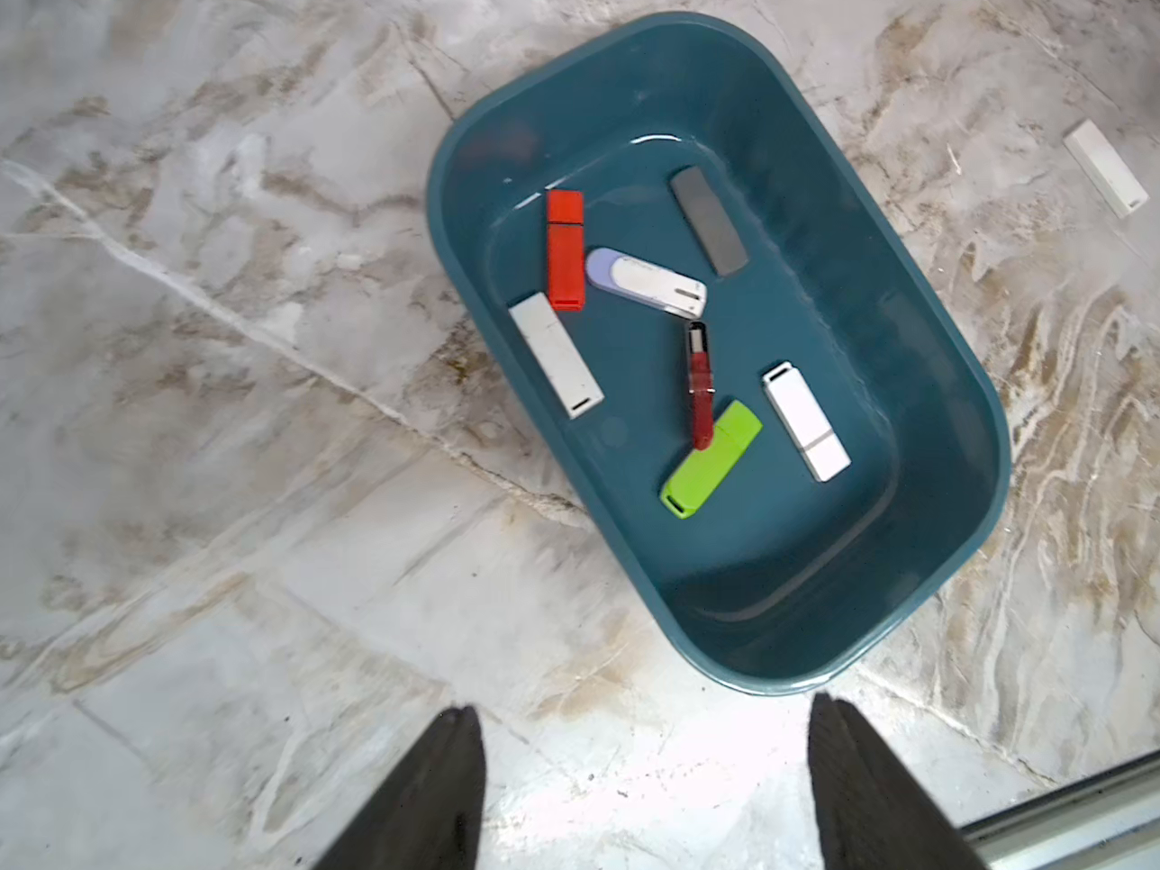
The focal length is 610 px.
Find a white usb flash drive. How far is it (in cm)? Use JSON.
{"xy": [782, 381], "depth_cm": 29.3}
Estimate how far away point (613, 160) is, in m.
0.299
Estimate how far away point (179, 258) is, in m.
0.265
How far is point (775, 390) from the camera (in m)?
0.292
